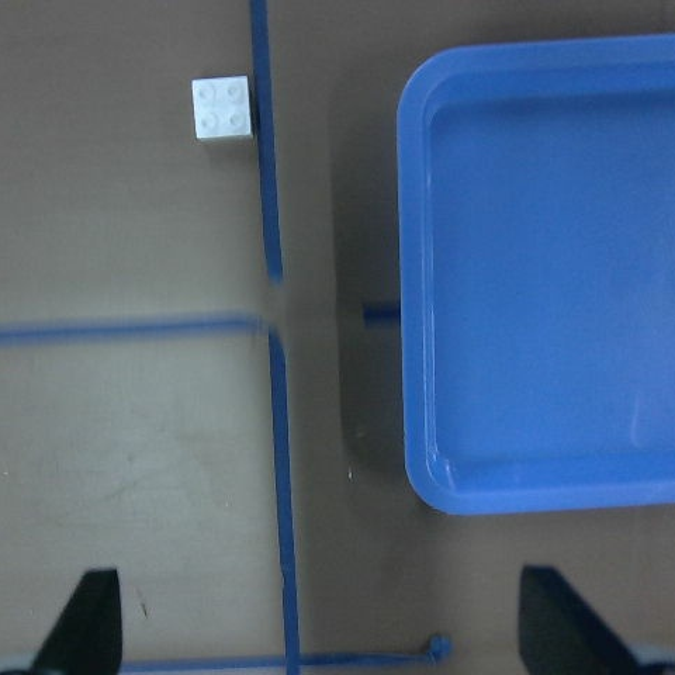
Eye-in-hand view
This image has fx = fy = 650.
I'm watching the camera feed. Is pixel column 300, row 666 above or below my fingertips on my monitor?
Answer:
Below
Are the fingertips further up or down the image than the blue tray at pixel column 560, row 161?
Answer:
Down
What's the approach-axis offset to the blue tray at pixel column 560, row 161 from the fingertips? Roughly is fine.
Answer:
25 cm
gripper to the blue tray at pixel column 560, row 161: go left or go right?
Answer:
Right
